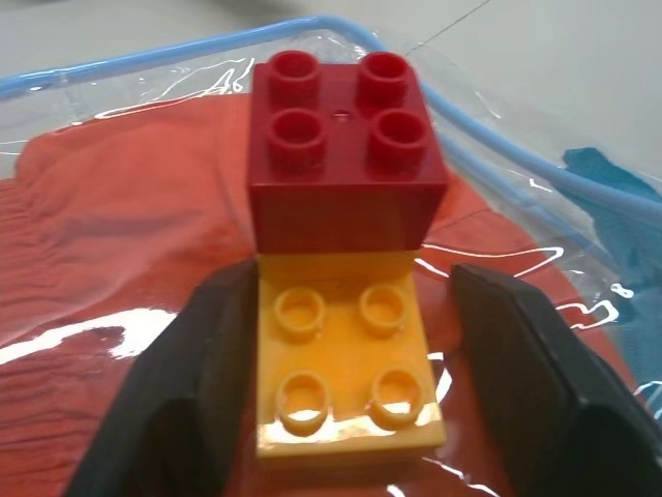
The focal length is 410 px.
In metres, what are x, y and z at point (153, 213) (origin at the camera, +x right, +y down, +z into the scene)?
(-0.047, -0.009, 0.107)

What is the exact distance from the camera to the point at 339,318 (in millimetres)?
83

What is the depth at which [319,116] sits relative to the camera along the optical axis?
2.82 inches

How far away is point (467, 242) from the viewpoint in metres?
0.111

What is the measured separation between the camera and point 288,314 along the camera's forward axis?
3.28 inches

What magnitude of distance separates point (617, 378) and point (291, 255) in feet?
0.193

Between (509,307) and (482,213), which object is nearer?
(509,307)

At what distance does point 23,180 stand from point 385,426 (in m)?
0.117

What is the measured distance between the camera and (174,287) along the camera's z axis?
0.321 ft

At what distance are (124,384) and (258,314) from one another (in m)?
0.035

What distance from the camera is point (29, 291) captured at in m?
0.094

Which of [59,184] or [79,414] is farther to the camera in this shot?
[59,184]

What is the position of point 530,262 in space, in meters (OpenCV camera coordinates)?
(0.053, 0.003, 0.108)

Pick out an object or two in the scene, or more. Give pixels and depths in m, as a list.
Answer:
- soft bright orange cloth (115,280): 0.098 m
- red block (341,156): 0.073 m
- yellow block (345,361): 0.077 m

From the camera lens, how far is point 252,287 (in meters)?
0.090

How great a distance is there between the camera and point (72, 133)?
122 mm

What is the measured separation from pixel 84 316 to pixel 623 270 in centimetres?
14.0
